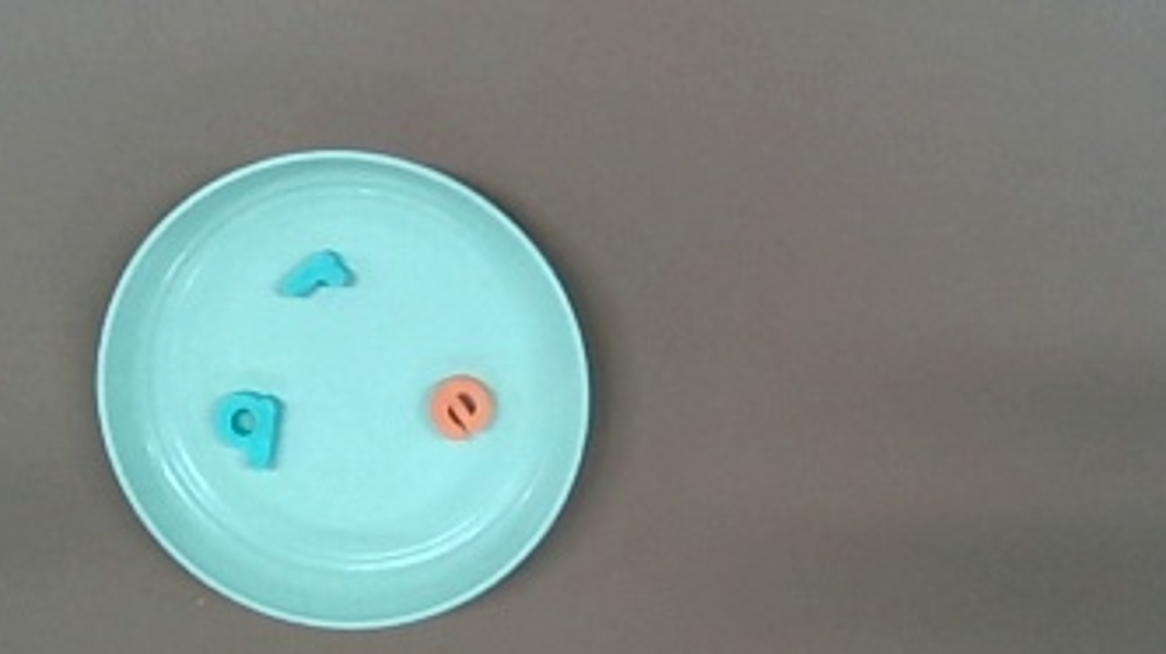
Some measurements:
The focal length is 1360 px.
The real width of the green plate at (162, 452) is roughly 0.199 m.
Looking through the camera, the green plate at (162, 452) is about 0.565 m away.
